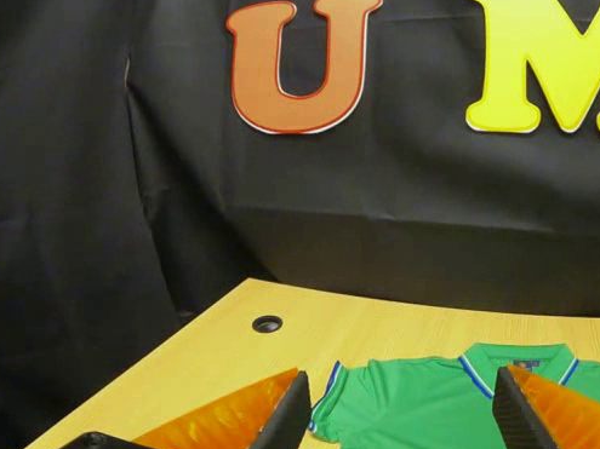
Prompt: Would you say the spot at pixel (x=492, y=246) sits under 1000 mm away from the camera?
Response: Yep.

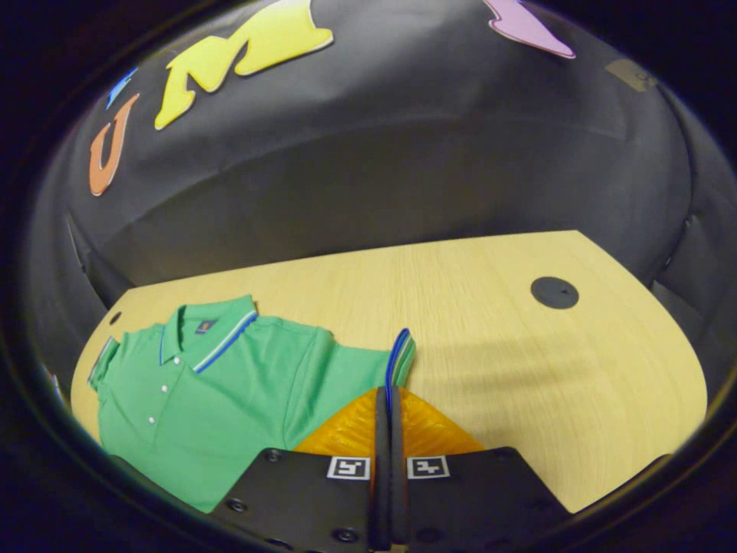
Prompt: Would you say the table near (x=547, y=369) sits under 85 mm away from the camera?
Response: Nope.

